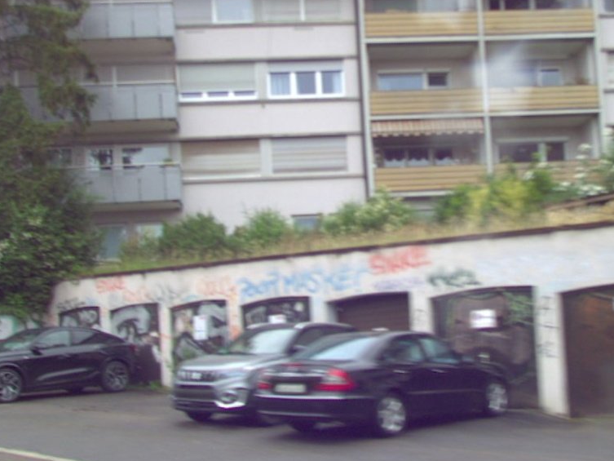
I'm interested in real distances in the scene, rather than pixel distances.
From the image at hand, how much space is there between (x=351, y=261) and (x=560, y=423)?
5.31 metres

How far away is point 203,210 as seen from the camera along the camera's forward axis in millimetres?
29745

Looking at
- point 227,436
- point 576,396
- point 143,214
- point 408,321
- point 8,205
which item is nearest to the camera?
point 227,436

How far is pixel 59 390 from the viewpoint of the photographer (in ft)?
59.6

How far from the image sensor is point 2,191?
23.3m

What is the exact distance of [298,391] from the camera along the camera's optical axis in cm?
1067

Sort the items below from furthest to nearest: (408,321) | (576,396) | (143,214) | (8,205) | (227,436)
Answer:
(143,214), (8,205), (408,321), (576,396), (227,436)

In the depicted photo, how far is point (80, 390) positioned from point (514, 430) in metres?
10.6

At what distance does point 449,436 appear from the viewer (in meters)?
11.6

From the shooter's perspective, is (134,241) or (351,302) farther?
(134,241)

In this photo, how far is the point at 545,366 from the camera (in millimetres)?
13571

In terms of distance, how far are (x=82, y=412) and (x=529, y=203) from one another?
1186 cm

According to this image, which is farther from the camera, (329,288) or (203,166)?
(203,166)

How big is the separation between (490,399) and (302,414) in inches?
146

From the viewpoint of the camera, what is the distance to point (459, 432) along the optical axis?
1197 centimetres

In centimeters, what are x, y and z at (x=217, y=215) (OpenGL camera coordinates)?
(-324, 49, -2978)

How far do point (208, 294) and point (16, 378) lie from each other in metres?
4.66

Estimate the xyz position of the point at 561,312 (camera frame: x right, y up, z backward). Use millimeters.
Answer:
(4244, -1331, -13504)

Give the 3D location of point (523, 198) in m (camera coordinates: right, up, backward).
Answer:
(5.56, 0.77, -21.03)

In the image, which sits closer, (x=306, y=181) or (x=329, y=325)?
(x=329, y=325)

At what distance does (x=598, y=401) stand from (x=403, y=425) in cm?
399

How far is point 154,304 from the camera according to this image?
20655 mm

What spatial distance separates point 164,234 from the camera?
29.7 m
